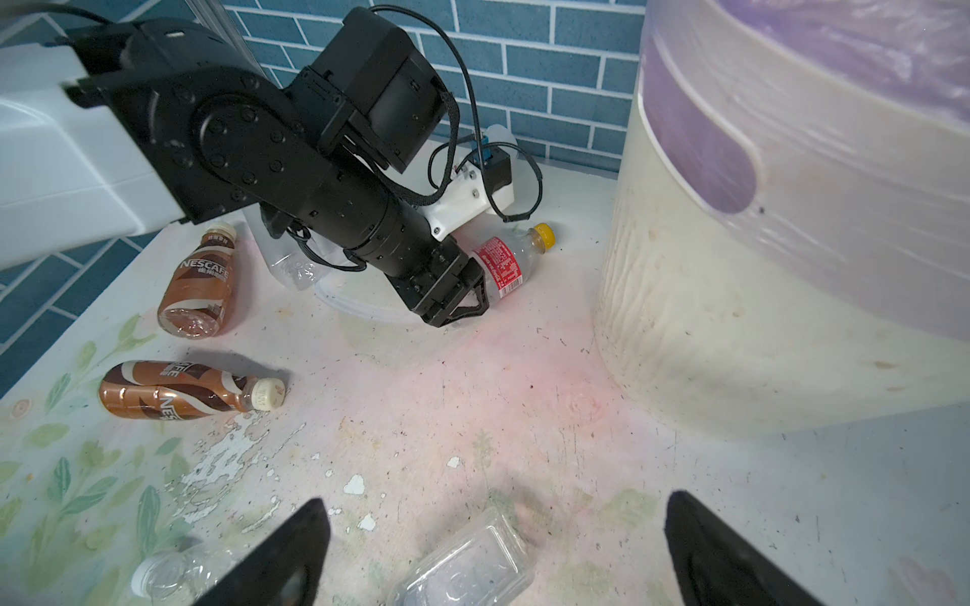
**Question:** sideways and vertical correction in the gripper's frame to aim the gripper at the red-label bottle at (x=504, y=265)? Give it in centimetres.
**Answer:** 1.4 cm to the right, then 4.0 cm down.

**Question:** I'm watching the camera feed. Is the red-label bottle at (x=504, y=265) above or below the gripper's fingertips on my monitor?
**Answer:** Above.

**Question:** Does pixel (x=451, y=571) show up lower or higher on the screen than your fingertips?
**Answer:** Lower.

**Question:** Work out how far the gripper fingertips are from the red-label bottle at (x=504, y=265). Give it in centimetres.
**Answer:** 31.2 cm.

